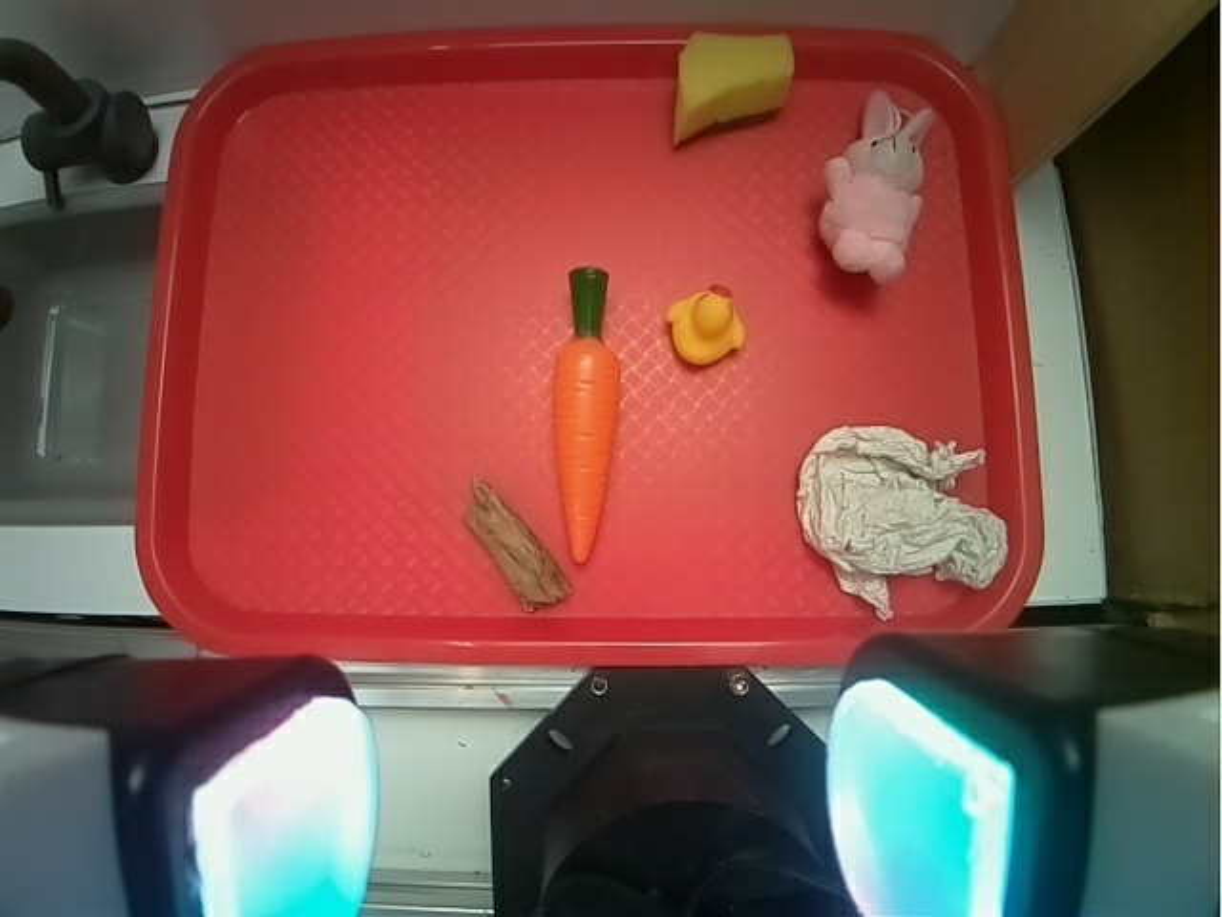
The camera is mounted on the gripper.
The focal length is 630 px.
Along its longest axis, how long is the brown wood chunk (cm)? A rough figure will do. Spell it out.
six centimetres

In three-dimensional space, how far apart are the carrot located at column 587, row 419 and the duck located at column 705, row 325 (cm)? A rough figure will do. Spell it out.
seven centimetres

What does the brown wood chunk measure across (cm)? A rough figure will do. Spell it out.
two centimetres

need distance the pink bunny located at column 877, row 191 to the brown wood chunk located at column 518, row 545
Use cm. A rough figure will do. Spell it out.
twenty-two centimetres

